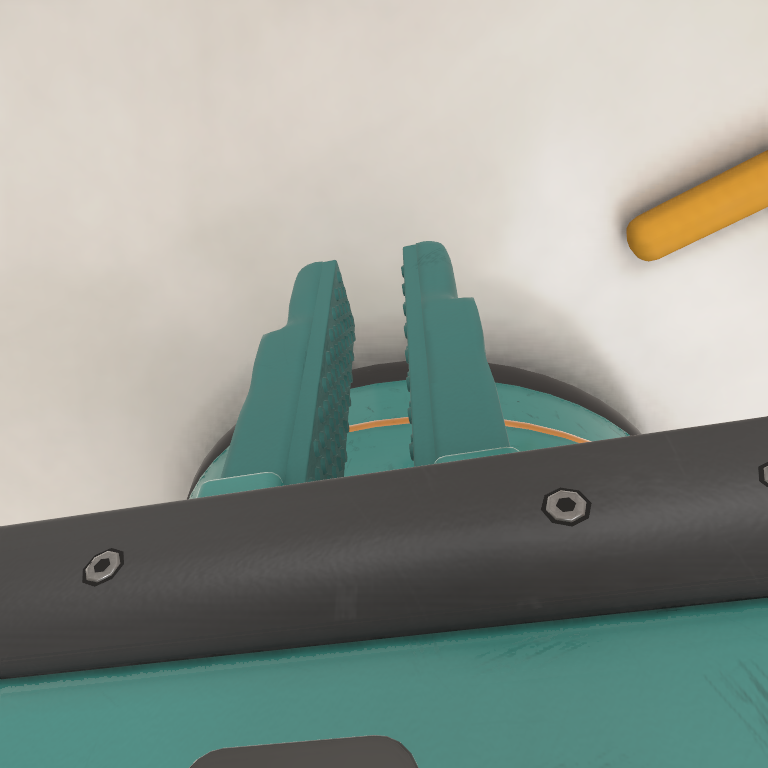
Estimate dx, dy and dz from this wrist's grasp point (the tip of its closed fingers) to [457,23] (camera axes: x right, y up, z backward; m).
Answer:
(0.050, 0.212, -0.238)

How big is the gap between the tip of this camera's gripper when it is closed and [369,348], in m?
0.400

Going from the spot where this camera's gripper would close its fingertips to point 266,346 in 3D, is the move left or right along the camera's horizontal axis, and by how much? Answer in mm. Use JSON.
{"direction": "left", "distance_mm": 22}

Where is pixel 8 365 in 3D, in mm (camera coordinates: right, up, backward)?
(-357, 18, -563)

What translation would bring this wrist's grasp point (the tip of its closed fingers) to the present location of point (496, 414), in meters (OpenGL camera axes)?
(0.019, -0.029, 0.060)

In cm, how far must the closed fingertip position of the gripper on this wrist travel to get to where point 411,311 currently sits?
3.4

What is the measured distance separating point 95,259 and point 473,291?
31.9 cm

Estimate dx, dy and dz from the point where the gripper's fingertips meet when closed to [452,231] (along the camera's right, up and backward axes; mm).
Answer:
(57, 98, -328)

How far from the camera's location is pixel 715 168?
44.7cm

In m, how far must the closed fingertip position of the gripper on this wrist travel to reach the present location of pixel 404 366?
0.371

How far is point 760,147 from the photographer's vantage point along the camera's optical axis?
1.435ft

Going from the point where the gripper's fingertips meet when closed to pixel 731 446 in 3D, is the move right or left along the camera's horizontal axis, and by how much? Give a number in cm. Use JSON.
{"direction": "right", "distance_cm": 3.7}

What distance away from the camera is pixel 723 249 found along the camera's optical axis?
48.8 centimetres

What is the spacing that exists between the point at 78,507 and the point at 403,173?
1.764ft

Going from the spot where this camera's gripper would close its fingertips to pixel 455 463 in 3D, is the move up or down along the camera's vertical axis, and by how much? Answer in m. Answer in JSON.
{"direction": "down", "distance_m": 0.034}

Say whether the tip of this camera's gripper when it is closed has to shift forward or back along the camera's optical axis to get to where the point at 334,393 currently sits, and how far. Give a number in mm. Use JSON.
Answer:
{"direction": "back", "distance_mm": 34}

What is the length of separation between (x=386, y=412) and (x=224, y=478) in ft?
1.293

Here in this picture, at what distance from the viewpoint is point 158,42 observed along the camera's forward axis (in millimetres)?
396

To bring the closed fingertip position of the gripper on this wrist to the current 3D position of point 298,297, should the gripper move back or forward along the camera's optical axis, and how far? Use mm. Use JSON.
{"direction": "back", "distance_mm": 18}

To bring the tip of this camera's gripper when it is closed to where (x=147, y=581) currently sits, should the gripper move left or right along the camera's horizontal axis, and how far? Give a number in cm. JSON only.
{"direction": "left", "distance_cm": 2.4}
